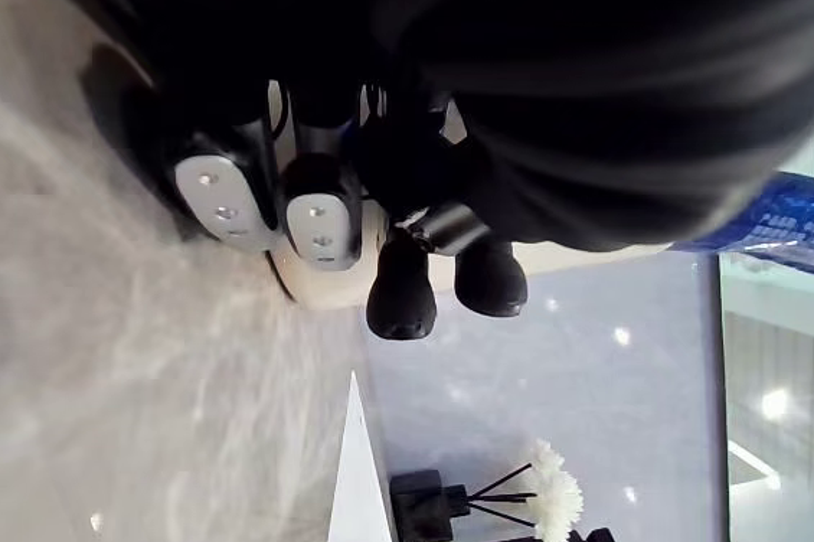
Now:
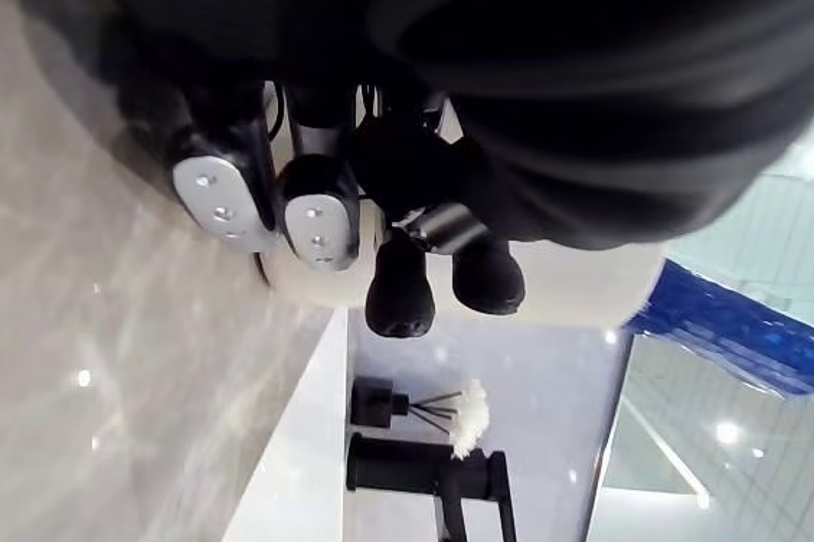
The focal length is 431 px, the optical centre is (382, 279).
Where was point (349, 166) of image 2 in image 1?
on the gripper
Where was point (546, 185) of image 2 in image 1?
on the gripper
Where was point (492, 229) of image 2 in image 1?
on the gripper
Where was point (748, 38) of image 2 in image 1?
on the gripper
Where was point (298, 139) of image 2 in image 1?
on the gripper
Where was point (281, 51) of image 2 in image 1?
on the gripper
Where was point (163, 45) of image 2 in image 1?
on the gripper
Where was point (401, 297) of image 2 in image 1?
on the gripper
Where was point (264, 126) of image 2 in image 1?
on the gripper
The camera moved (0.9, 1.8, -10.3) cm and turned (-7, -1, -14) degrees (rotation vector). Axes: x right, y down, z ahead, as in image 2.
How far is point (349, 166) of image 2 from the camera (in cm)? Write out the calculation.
Match in image 1: it moves with the camera, so can't triangulate
Estimated depth ≈ 9.2 cm
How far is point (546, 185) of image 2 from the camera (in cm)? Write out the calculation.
Match in image 1: it moves with the camera, so can't triangulate
Estimated depth ≈ 6.3 cm
